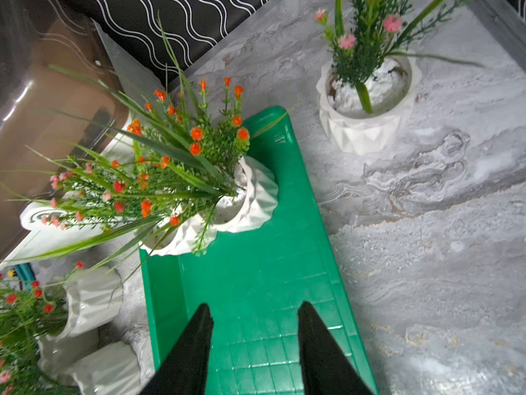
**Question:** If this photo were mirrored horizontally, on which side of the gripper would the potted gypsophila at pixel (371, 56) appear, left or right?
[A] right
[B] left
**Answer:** [B]

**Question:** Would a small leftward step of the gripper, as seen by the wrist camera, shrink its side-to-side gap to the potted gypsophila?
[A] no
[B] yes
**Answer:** [A]

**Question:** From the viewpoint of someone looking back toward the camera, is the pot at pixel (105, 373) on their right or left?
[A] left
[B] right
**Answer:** [B]

